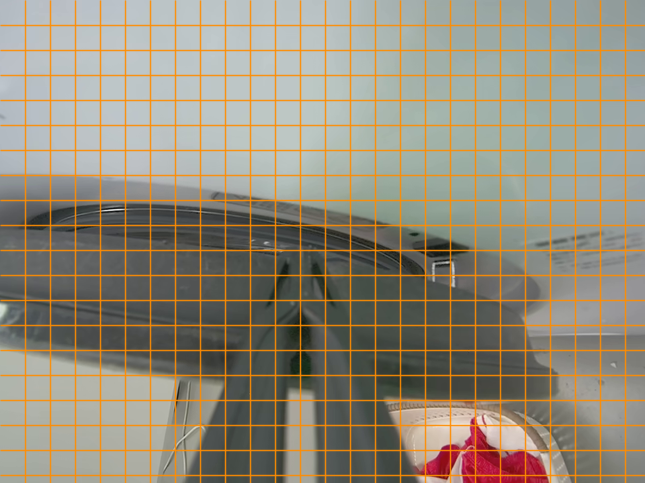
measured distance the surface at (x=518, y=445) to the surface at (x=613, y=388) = 15.5 centimeters.
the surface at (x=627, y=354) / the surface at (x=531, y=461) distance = 20.2 centimeters.
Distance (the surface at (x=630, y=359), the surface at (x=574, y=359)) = 6.6 centimeters.
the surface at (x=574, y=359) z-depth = 52.3 centimeters.
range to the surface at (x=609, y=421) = 47.7 centimeters.
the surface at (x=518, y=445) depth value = 50.9 centimeters.
